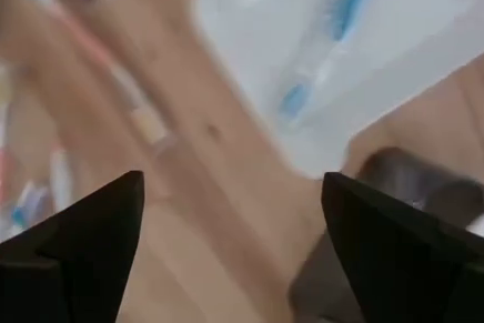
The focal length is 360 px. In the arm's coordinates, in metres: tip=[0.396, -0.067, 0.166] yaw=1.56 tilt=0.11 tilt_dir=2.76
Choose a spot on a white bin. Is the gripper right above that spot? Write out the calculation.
White bin: pixel (366, 23)
Where the gripper would land: (204, 92)
Gap right in the image: about 0.117 m
Gap up in the image: about 0.051 m
Image right, in the arm's axes = (cos(yaw), sin(yaw)) = (cos(1.56), sin(1.56)) = (0.011, 1.000)
Image up, in the arm's axes = (-sin(yaw), cos(yaw)) = (-1.000, 0.011)
Move = gap right * image right + gap up * image up = 0.117 * (0.011, 1.000) + 0.051 * (-1.000, 0.011) = (-0.050, 0.118) m
Target = tip + move = (0.396, -0.067) + (-0.050, 0.118) = (0.346, 0.051) m
Length of the move = sqrt((-0.050)^2 + 0.118^2) = 0.128 m
Lined up (within 0.02 m)? 0.128 >= 0.02, so no
